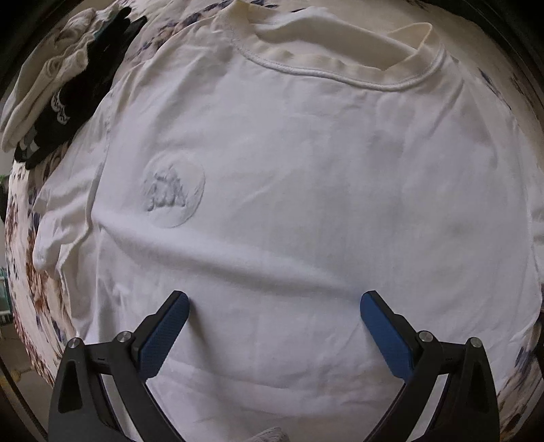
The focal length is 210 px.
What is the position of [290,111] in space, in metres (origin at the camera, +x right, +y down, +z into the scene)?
(0.019, -0.122, 0.189)

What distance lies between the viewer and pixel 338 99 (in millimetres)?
185

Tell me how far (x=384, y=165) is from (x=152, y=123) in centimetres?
27.1

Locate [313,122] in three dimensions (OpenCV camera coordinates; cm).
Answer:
(4.1, -10.8, 18.8)

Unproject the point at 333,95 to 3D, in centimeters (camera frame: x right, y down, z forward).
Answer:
(6.6, -14.5, 18.5)

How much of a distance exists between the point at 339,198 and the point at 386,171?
5.7 cm

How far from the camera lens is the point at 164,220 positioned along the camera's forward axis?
0.201m

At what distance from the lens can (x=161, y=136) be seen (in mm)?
211

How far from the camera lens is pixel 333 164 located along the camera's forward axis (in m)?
0.184

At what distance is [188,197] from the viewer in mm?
200

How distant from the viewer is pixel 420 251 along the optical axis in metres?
0.161

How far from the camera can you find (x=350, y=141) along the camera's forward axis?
0.604ft

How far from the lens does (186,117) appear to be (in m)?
0.207

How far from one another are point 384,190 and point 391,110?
95 millimetres

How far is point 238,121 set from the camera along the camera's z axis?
0.649ft
